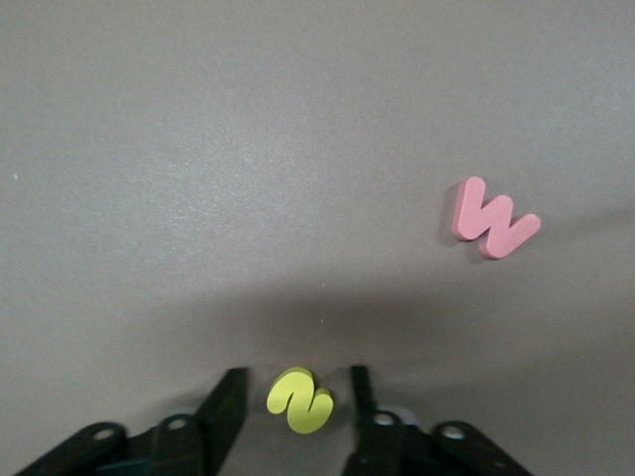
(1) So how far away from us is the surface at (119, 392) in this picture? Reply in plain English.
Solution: The surface at (119, 392) sits 0.154 m from the camera.
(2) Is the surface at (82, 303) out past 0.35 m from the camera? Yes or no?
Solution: No.
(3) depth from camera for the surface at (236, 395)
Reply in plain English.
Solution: The surface at (236, 395) has a depth from the camera of 0.150 m.
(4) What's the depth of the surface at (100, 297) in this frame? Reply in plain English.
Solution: Along the camera's viewing axis, the surface at (100, 297) is 0.154 m out.
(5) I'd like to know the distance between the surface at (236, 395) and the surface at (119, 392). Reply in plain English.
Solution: A string stretched from the surface at (236, 395) to the surface at (119, 392) would measure 0.049 m.
